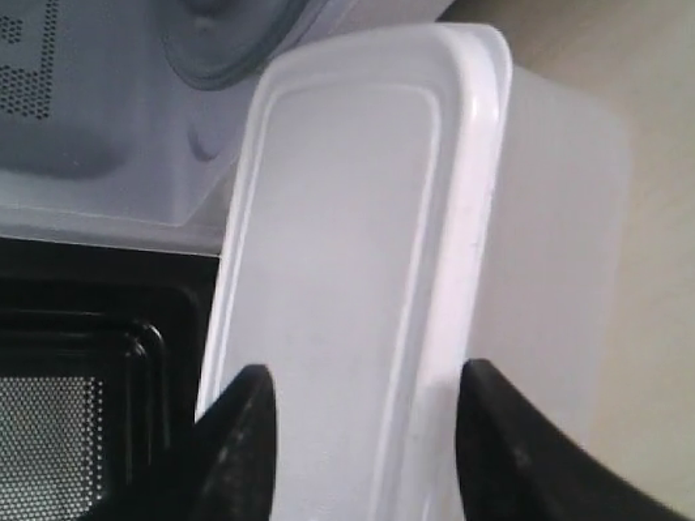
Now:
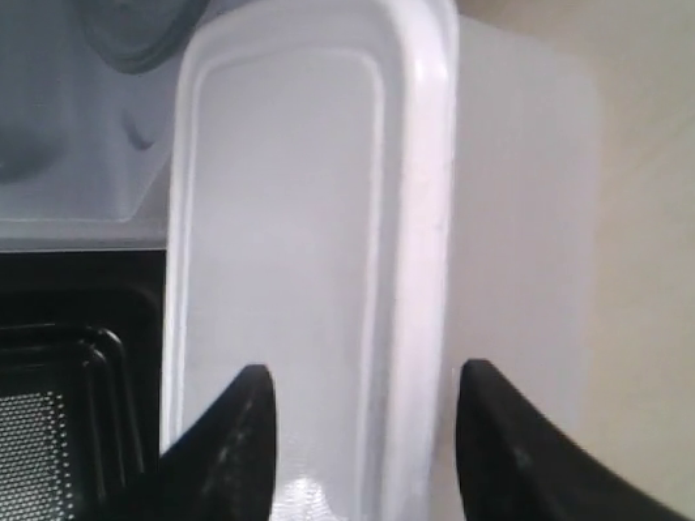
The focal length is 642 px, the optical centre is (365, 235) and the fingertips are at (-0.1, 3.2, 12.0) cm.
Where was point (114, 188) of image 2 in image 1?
[173, 195]
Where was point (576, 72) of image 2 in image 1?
[613, 123]
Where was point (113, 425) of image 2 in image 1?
[145, 415]
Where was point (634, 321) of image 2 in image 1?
[644, 348]
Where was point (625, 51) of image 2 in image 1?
[658, 108]
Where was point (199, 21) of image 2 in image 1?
[277, 49]
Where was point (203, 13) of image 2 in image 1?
[281, 42]
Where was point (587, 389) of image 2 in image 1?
[596, 407]
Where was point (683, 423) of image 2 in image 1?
[683, 441]
